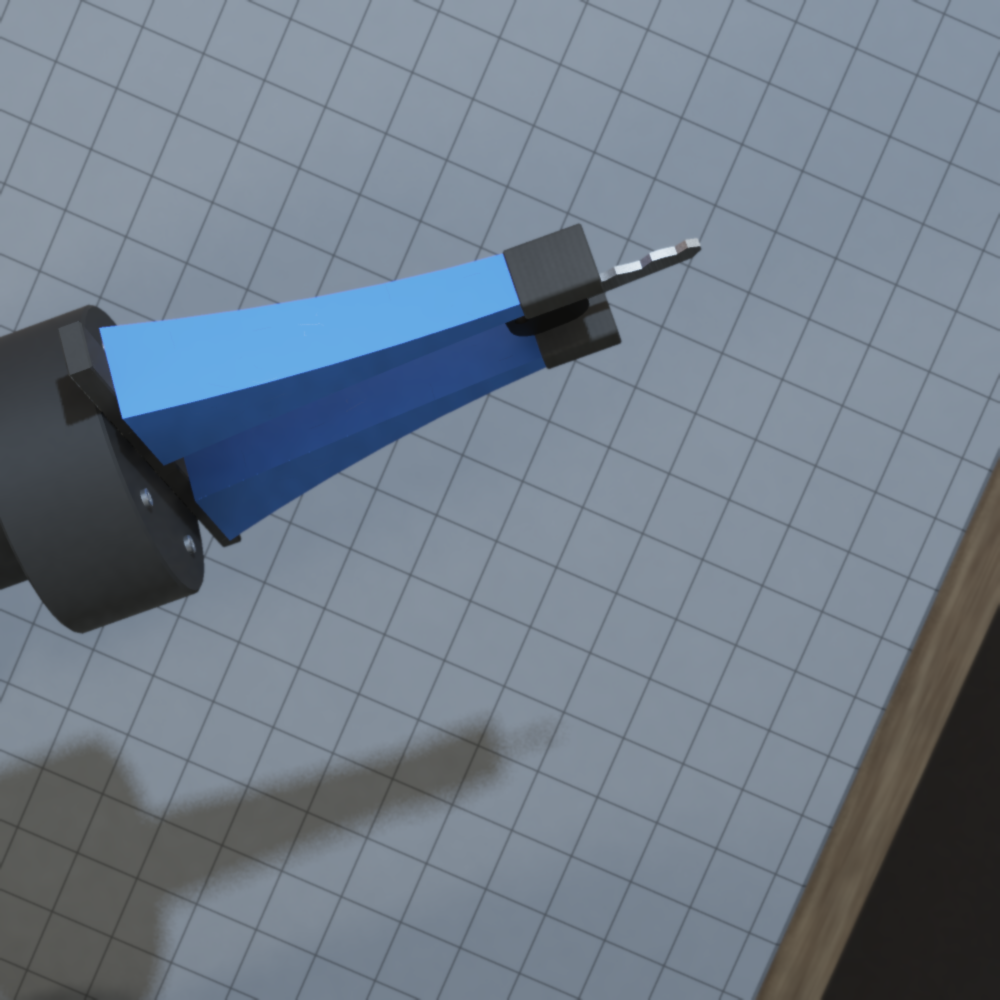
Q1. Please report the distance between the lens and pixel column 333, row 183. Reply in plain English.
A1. Relative to the camera, pixel column 333, row 183 sits at a depth of 86.4 cm.

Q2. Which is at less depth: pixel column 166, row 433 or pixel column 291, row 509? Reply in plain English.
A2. Looking at pixel column 166, row 433 and pixel column 291, row 509, what sits nearer the lens is pixel column 166, row 433.

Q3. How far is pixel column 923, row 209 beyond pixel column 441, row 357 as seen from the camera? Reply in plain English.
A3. The distance from the camera to pixel column 923, row 209 exceeds that to pixel column 441, row 357 by 26.1 cm.

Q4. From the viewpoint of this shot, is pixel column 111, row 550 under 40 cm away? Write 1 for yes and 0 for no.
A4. 0

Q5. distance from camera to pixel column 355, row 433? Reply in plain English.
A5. Pixel column 355, row 433 sits 60.0 cm from the camera.

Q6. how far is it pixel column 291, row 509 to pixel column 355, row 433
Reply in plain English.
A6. A straight line from pixel column 291, row 509 to pixel column 355, row 433 would be 27.6 cm long.

